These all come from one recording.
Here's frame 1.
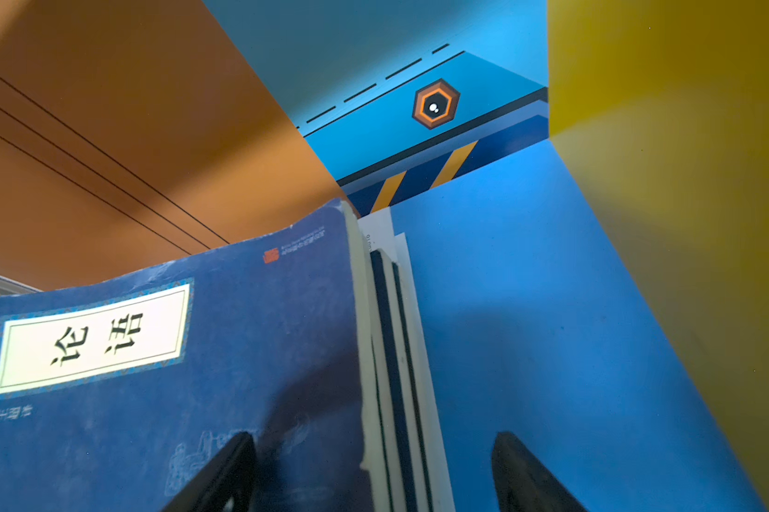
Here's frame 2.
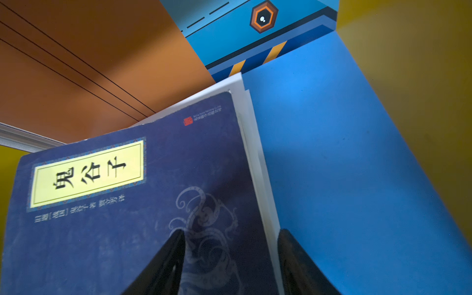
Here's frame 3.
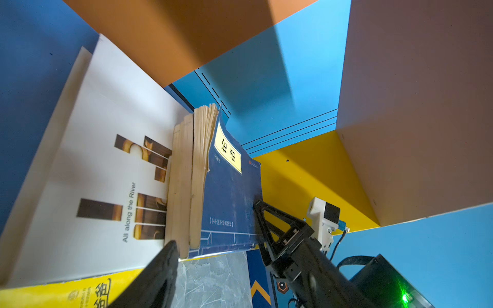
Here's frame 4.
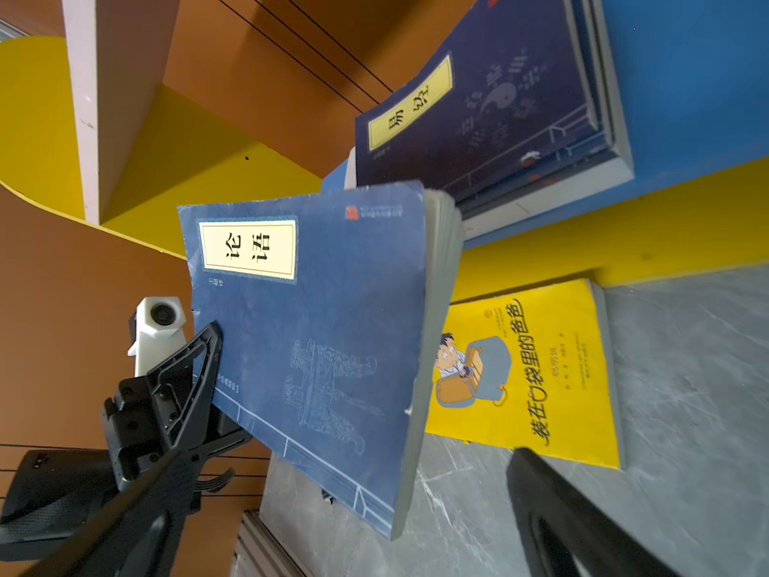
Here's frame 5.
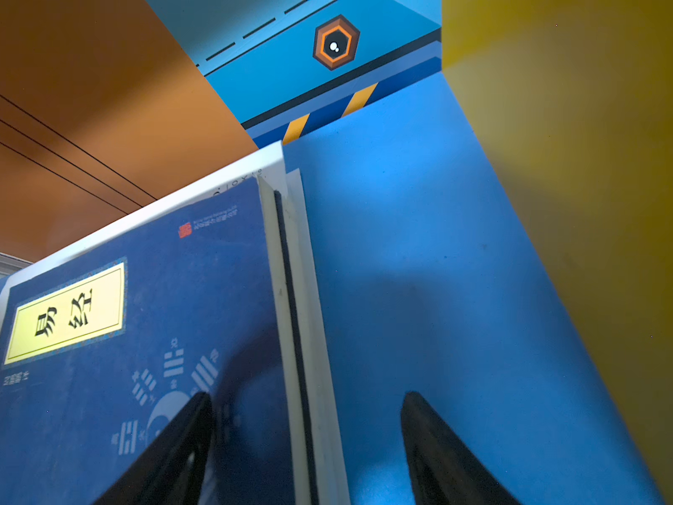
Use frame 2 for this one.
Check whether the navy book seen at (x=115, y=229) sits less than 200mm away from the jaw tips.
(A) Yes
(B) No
(A) Yes
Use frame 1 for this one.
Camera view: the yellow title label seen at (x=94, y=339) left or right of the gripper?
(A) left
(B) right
(A) left
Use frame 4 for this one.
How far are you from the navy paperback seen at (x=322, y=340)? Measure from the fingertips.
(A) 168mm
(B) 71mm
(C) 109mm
(B) 71mm
